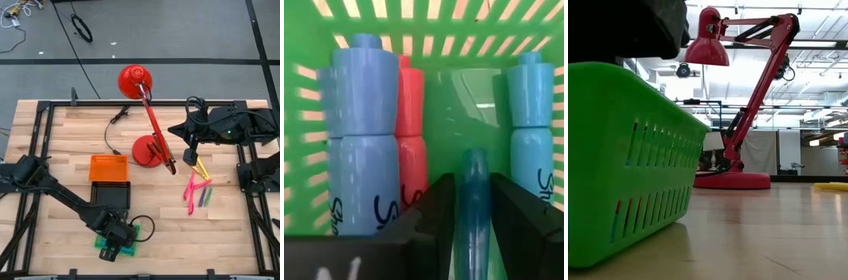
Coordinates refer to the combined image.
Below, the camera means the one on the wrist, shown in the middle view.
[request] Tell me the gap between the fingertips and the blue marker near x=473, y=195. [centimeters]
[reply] 1.2 centimeters
